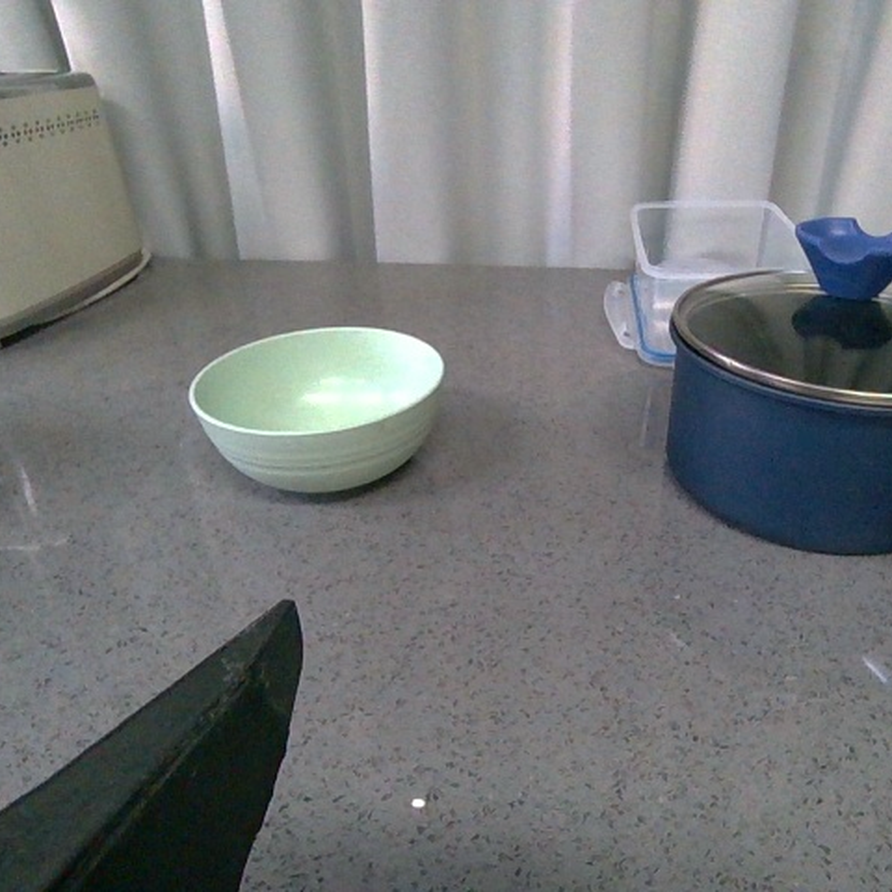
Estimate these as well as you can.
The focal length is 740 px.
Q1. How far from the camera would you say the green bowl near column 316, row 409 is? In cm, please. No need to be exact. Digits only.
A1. 45

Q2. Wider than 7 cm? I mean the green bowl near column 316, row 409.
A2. Yes.

